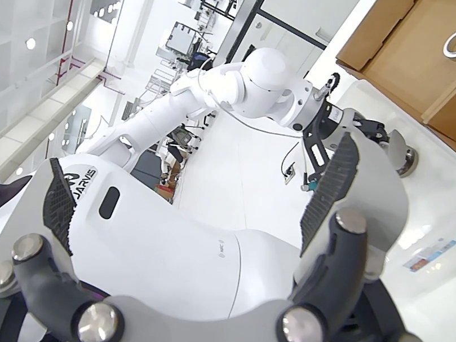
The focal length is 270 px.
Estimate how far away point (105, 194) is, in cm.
46.6
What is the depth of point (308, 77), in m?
0.87
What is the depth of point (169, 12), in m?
6.33
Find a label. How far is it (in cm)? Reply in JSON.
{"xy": [433, 251], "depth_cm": 33.3}
